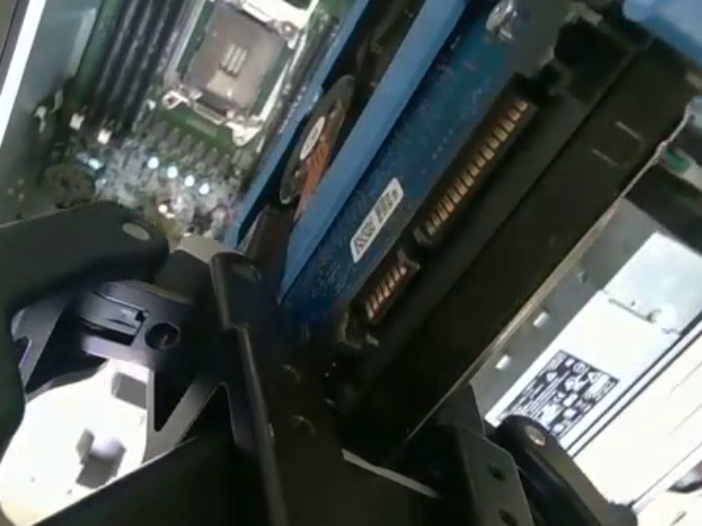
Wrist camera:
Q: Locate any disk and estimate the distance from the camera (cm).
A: <432, 187>, 9.2cm
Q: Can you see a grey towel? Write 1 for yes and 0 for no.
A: 0
